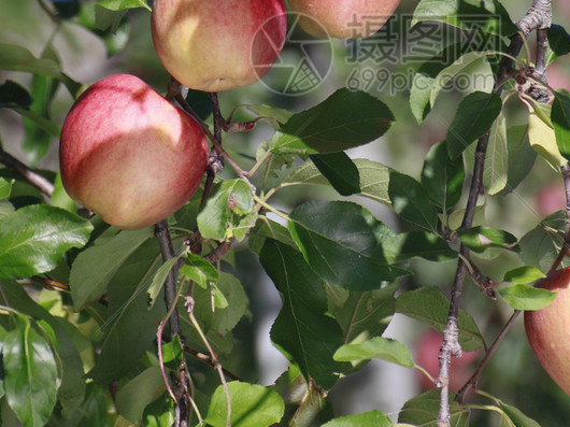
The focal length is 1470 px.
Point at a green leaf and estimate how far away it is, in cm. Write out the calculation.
Position in the image: (302, 313)
Opposite edges: (276, 240), (326, 388)
Span in the image = sqrt((326 - 276)^2 + (388 - 240)^2) = 156 px
Real span ≈ 7.8 cm
Distance from the camera = focal length * real span / span in the image = 1470 * 7.8 / 156 = 73.5 cm
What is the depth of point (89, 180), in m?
0.774
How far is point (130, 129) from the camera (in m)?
0.765
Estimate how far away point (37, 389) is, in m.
0.729
